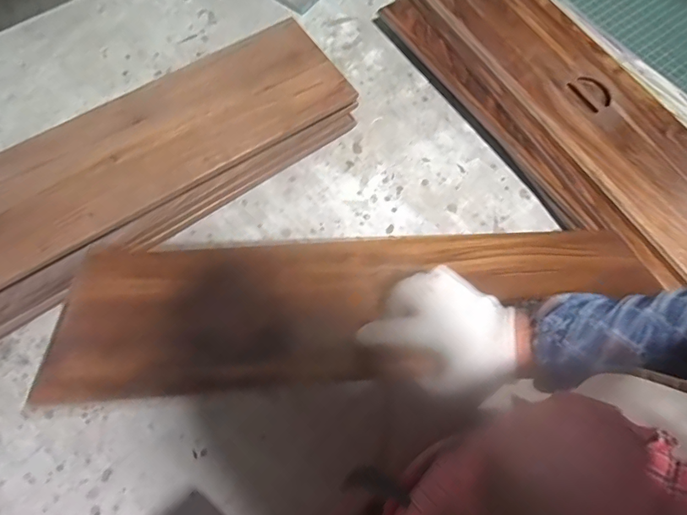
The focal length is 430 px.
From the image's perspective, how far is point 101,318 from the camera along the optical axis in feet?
1.281

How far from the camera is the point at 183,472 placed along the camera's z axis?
0.539 m

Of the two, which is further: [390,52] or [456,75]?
[390,52]

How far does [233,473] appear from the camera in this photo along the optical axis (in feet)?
1.770

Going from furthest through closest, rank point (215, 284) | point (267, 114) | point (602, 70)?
point (602, 70)
point (267, 114)
point (215, 284)

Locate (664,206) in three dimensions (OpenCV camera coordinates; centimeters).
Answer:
(43.7, -6.9, 58.3)

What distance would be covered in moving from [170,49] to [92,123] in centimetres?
26.0

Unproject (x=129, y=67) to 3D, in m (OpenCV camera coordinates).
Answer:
(-0.378, -0.334, 0.754)

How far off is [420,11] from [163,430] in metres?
0.769

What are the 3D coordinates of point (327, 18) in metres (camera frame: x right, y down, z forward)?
(-0.029, -0.449, 0.804)

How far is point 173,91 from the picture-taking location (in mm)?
612

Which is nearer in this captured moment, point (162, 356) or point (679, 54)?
point (162, 356)

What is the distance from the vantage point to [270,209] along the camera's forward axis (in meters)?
0.674

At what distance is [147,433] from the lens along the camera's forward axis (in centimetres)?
55.3

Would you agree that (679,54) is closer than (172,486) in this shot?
No

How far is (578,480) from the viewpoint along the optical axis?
20.8 cm

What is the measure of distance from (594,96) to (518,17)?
0.183m

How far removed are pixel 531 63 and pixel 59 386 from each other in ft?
2.385

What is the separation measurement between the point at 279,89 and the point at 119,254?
328 millimetres

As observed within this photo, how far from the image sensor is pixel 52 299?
56.9 centimetres

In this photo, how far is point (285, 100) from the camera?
61.8cm

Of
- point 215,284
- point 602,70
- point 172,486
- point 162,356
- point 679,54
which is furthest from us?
point 679,54

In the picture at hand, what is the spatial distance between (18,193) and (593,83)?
2.718 ft
